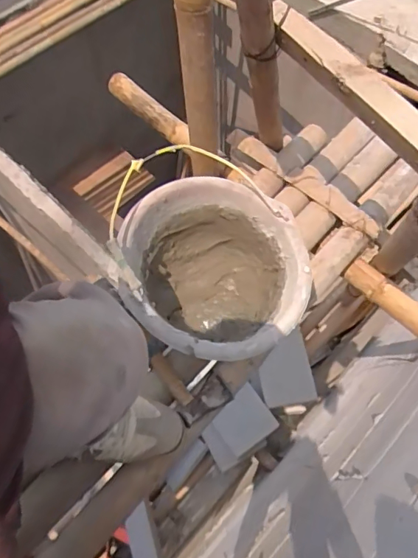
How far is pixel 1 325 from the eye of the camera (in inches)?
13.72

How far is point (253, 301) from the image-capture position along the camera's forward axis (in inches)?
32.95

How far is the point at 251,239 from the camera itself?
81.3 centimetres

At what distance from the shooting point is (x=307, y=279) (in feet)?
2.32

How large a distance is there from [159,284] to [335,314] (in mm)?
1321

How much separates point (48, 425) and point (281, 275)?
1.573 feet

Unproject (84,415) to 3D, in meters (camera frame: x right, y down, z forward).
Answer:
(-0.093, 0.102, 0.368)

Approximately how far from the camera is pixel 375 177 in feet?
3.37

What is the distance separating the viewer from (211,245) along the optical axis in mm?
861

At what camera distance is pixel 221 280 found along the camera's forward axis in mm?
873

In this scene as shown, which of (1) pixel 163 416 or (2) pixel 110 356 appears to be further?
(1) pixel 163 416

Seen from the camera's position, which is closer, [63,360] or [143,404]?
[63,360]

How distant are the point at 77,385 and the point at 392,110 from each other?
0.52 metres

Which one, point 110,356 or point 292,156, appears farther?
point 292,156

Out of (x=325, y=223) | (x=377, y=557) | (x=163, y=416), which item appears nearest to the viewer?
(x=377, y=557)

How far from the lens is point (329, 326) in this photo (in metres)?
2.06

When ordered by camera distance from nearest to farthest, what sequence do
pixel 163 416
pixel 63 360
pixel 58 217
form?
pixel 63 360 < pixel 163 416 < pixel 58 217

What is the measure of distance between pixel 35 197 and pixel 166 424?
1911 mm

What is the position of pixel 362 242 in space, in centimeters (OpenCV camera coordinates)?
(30.5, -7.2, 95.3)

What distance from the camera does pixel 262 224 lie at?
0.78 metres

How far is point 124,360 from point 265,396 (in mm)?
1489

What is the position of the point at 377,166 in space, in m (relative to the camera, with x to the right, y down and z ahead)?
(0.362, -0.241, 1.025)

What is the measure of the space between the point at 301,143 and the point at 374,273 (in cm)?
33.0
